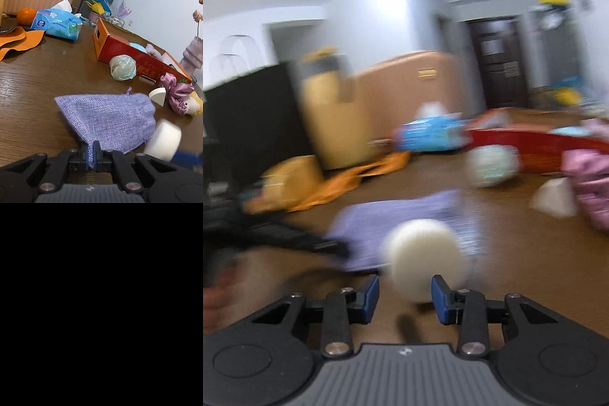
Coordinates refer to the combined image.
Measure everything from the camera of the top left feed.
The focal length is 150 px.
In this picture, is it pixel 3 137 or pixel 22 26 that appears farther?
pixel 22 26

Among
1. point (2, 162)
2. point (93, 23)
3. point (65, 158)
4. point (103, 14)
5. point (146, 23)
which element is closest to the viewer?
point (65, 158)

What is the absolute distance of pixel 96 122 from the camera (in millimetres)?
156

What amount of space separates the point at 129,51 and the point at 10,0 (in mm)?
410

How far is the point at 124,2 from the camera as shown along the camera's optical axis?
6.635 feet

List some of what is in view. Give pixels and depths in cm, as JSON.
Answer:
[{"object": "vase", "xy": [194, 56], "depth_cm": 64.3}, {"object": "pale green ball", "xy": [122, 67], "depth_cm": 30.6}, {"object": "red box", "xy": [141, 61], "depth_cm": 36.5}, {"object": "pink scrunchie", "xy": [175, 92], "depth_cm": 33.2}, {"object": "white wedge", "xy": [158, 95], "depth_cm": 32.8}, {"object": "tissue pack", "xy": [58, 24], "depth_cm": 33.5}]

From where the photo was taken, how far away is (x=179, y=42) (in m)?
1.039

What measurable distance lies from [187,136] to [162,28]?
1289 mm

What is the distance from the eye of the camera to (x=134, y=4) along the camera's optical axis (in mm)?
1751

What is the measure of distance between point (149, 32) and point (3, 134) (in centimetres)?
162.9

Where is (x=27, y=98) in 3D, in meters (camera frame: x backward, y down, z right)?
(-0.186, -0.005, -0.102)

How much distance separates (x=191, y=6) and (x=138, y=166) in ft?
4.630

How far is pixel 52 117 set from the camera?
184 millimetres

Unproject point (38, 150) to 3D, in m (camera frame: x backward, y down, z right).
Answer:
(-0.144, 0.053, -0.069)

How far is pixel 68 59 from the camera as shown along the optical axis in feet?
0.992

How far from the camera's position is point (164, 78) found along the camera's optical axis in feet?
1.151

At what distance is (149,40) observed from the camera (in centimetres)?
140.3

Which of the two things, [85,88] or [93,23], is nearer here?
[85,88]
